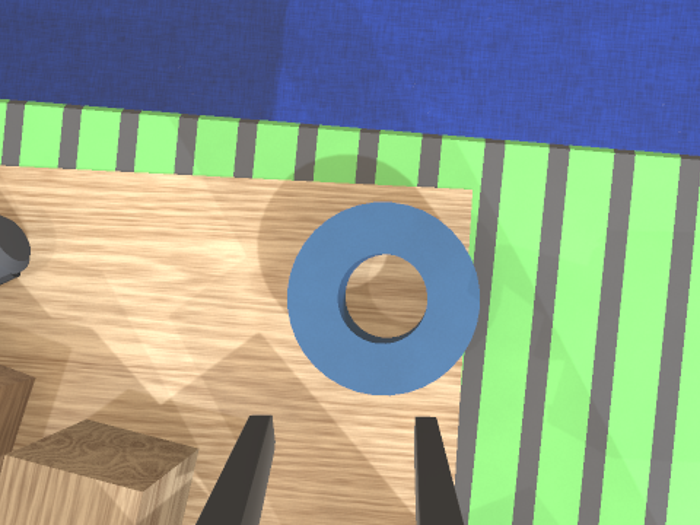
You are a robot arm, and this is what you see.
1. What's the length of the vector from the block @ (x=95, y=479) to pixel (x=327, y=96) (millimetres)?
approx. 885 millimetres
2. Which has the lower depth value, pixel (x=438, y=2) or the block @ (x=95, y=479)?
the block @ (x=95, y=479)
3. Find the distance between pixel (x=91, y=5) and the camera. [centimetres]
approx. 108.0 centimetres
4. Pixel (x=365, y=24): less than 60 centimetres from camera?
no
